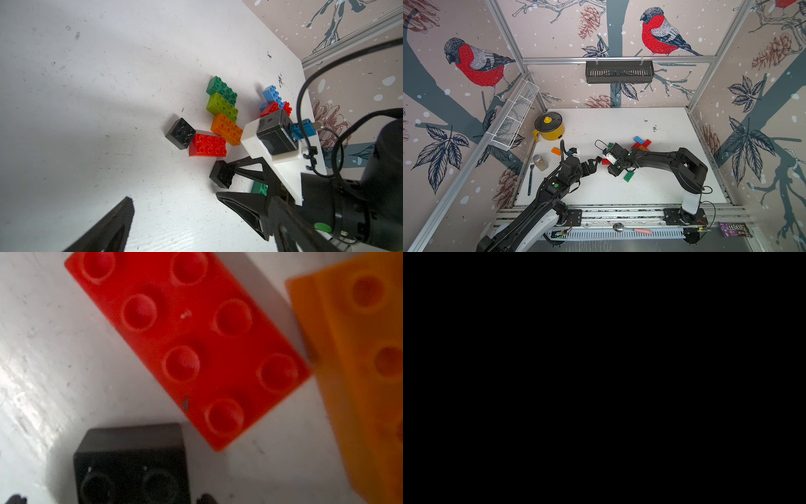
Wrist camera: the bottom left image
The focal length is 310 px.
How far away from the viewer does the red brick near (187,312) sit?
approximately 0.082 m
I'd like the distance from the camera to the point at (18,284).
approximately 0.092 m
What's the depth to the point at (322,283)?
approximately 0.087 m
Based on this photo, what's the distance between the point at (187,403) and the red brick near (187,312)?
approximately 0.022 m
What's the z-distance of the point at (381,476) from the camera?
approximately 0.097 m
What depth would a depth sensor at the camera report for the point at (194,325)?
approximately 0.083 m
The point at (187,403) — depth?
approximately 0.086 m
